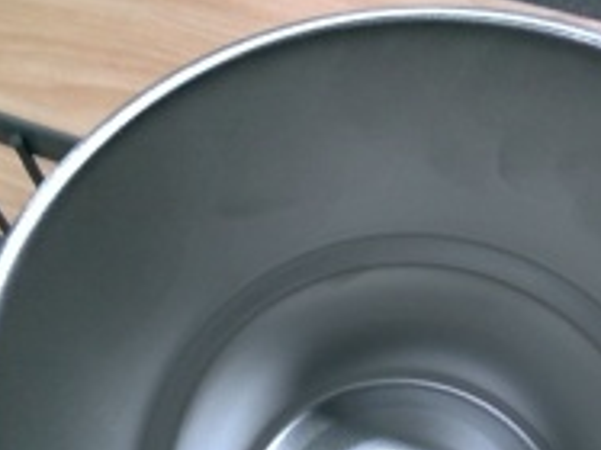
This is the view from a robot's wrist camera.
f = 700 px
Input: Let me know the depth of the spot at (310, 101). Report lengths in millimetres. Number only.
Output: 73
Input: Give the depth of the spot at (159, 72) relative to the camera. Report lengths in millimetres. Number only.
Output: 325
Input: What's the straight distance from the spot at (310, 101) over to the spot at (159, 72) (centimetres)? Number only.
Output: 26.5
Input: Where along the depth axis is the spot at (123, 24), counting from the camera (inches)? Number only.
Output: 13.6
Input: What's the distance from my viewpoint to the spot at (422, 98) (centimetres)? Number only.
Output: 7.3
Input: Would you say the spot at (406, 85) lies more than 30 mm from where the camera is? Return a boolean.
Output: true
